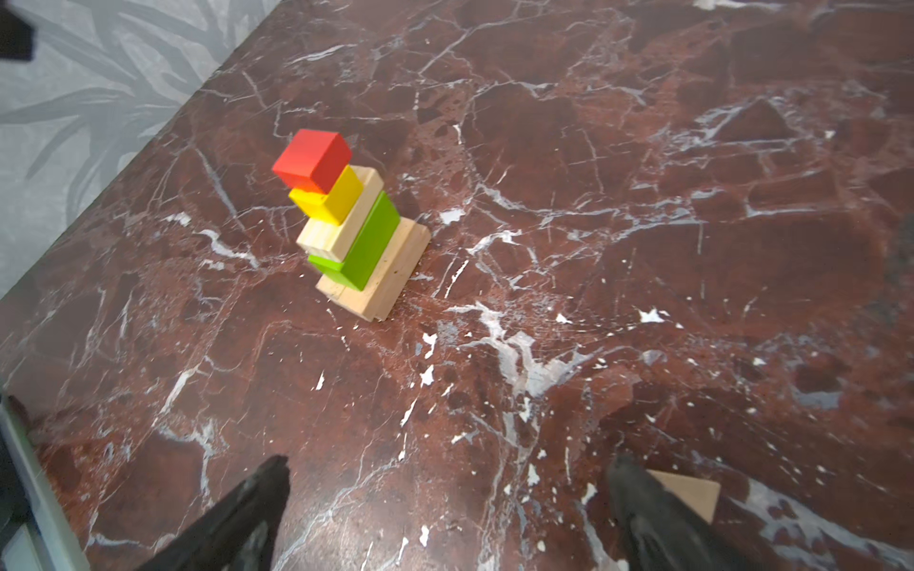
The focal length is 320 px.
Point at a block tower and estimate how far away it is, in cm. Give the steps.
Position in the image: (363, 244)
Edge pixels: (281, 155), (401, 291)
Size in the image = √((401 - 281)² + (291 - 155)²) = 181 px
True size ≈ 11.3 cm
Depth = focal length × true size / size in the image = 320 × 11.3 / 181 = 20.0 cm
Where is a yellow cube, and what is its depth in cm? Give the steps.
Position in the image: (328, 207)
Edge pixels: (304, 212), (363, 186)
Size in the image = √((363 - 304)² + (212 - 186)²) = 64 px
True size ≈ 3.7 cm
Depth = focal length × true size / size in the image = 320 × 3.7 / 64 = 18.5 cm
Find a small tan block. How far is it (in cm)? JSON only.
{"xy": [372, 302], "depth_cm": 22.5}
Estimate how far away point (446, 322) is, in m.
0.230
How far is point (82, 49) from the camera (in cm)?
48.0
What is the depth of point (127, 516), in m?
0.237
